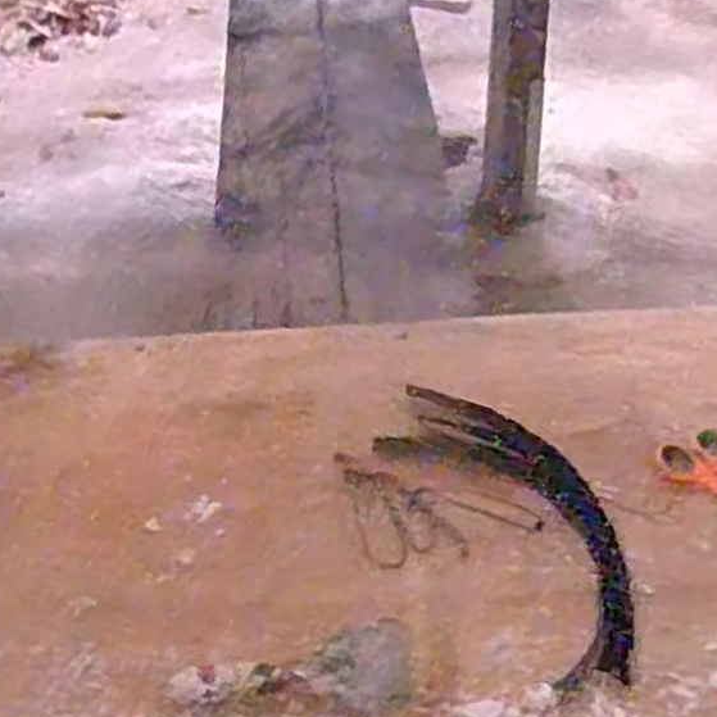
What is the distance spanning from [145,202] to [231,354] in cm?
149.0

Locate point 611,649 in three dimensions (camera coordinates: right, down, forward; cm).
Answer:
(16.3, 18.8, 63.8)

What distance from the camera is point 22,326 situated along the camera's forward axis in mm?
2180

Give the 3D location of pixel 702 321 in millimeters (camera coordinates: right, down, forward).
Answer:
(306, -33, 885)

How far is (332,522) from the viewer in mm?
735

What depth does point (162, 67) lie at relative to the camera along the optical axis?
2.824 meters

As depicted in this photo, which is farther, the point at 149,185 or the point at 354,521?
the point at 149,185

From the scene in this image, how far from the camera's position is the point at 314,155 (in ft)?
5.376

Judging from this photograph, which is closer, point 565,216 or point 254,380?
point 254,380

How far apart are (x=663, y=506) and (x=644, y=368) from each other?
0.511 feet

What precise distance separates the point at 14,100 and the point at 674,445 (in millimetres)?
2419

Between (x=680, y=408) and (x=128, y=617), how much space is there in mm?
450

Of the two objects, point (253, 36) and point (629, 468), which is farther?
point (253, 36)

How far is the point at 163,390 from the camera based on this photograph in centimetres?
84.4

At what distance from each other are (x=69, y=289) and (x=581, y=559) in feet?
5.671

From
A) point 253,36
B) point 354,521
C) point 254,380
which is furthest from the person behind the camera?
point 253,36

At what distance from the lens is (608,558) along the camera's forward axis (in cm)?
68.6

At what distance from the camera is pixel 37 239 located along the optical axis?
226.2 centimetres

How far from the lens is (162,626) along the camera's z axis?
673mm

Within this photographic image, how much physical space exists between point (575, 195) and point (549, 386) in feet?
4.763

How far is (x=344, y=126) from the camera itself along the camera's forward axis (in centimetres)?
169.7

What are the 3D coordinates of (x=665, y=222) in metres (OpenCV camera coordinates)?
(0.764, -0.339, 2.482)

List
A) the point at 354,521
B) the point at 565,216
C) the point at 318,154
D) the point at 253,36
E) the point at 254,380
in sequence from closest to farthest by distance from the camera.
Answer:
the point at 354,521, the point at 254,380, the point at 318,154, the point at 253,36, the point at 565,216
